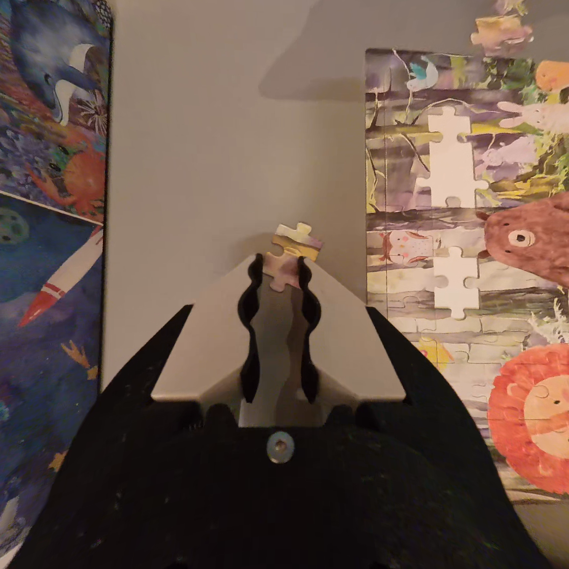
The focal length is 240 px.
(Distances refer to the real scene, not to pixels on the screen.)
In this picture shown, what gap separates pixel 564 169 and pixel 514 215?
0.053 meters

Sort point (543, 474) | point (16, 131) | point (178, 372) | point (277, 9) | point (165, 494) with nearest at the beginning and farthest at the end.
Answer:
1. point (165, 494)
2. point (178, 372)
3. point (16, 131)
4. point (543, 474)
5. point (277, 9)

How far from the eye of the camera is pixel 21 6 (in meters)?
0.114

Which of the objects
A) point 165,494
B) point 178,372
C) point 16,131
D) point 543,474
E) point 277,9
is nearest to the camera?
point 165,494

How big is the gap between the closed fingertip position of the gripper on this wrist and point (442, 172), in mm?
127

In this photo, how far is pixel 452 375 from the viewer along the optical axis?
0.151 m

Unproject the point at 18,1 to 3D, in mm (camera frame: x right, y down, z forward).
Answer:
(-126, -135, 113)

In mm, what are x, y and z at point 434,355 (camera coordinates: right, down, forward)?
(96, 45, 152)

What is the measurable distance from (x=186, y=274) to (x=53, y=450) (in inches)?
4.16

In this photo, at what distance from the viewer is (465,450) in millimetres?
53

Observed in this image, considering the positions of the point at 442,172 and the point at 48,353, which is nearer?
the point at 48,353

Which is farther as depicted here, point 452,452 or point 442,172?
point 442,172

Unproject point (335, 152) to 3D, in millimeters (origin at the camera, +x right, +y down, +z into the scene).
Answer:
(34, -90, 163)

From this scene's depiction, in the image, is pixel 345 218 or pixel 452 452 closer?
pixel 452 452

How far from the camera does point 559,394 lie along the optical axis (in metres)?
0.152

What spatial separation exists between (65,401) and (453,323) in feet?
0.742

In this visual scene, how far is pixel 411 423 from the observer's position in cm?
5.8

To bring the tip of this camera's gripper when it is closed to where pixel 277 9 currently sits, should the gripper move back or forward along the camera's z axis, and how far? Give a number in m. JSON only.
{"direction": "forward", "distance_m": 0.019}

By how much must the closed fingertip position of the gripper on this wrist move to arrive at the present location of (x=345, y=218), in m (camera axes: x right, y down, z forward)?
(0.041, -0.029, 0.006)

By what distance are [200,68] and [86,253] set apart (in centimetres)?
14.4

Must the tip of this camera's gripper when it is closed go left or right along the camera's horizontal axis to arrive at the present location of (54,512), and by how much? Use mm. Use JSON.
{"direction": "left", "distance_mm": 42}

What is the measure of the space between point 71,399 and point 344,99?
246 millimetres

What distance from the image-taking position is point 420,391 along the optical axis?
0.213ft

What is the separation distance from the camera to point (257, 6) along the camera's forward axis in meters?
0.171

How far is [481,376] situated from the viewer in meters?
0.152

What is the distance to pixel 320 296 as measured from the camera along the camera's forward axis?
0.100m

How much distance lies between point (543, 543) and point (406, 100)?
0.965 ft
